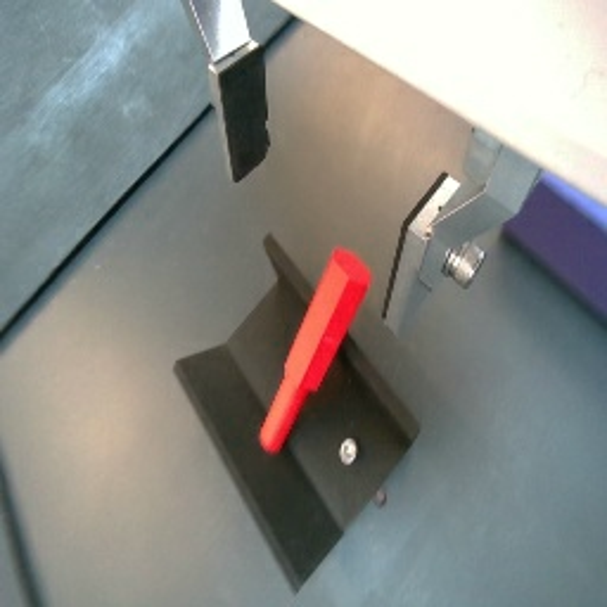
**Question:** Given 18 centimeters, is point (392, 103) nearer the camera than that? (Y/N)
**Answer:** N.

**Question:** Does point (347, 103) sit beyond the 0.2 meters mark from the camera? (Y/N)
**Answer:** Y.

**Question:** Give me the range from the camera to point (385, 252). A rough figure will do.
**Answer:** 26 centimeters.

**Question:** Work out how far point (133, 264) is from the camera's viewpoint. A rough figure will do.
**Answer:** 30 centimeters.

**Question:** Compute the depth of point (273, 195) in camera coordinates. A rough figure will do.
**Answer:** 29 centimeters.

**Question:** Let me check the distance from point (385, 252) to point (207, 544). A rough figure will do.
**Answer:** 19 centimeters.

